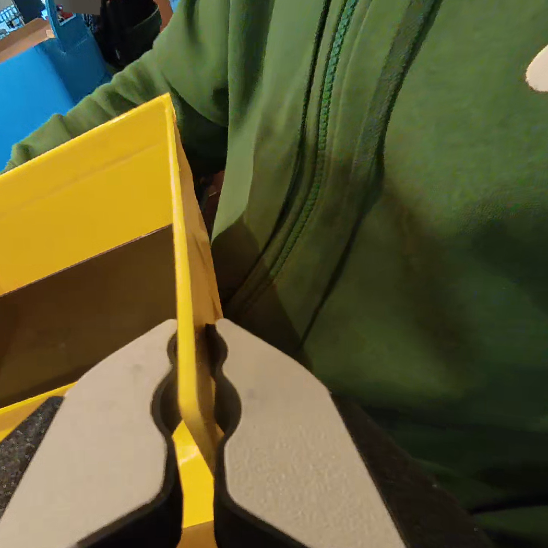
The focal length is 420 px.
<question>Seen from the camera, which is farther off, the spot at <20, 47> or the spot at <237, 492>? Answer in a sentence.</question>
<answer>For the spot at <20, 47> versus the spot at <237, 492>, the deeper object is the spot at <20, 47>.</answer>
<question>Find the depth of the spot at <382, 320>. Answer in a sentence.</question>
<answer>The image puts the spot at <382, 320> at a depth of 220 mm.</answer>
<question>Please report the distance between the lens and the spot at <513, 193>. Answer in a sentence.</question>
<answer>The estimated depth of the spot at <513, 193> from the camera is 172 mm.</answer>
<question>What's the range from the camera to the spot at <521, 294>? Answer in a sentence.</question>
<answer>The image puts the spot at <521, 294> at a depth of 181 mm.</answer>
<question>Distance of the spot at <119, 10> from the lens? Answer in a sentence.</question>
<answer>Judging by eye, the spot at <119, 10> is 1187 mm from the camera.</answer>
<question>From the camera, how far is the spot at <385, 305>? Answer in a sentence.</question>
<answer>The spot at <385, 305> is at a depth of 219 mm.</answer>
